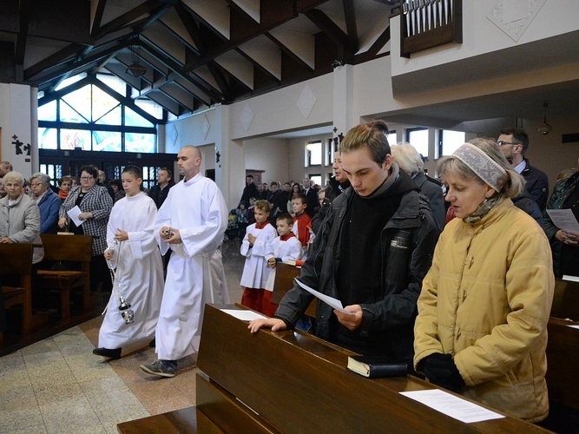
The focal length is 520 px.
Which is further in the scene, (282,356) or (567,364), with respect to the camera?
(567,364)

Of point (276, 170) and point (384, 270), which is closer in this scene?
point (384, 270)

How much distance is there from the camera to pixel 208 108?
17263mm

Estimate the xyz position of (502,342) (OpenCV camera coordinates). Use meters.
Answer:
(0.62, 0.37, 1.51)

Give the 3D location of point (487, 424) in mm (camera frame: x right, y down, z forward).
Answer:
(433, 453, 1136)

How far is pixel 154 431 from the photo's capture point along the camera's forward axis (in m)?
2.19

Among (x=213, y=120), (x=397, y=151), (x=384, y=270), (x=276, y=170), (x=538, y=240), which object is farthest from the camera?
(x=276, y=170)

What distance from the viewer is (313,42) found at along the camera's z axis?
466 inches

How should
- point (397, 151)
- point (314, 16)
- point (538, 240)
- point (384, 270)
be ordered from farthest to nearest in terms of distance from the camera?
point (314, 16), point (397, 151), point (384, 270), point (538, 240)

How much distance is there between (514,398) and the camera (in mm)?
1576

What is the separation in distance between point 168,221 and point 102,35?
9.31 m

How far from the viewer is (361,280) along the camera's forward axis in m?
2.04

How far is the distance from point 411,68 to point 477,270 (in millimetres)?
6416

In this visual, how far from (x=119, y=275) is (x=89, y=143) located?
16602 millimetres

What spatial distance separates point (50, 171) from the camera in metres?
18.6

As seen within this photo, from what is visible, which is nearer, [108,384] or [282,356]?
[282,356]

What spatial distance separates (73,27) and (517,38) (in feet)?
31.6

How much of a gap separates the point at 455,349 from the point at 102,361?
12.0ft

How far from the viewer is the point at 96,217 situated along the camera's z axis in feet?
21.5

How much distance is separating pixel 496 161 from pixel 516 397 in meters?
0.74

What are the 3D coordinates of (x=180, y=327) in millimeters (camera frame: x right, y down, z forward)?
(-868, 879, 4159)

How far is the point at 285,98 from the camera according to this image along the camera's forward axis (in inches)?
502

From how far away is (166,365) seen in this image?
415 cm
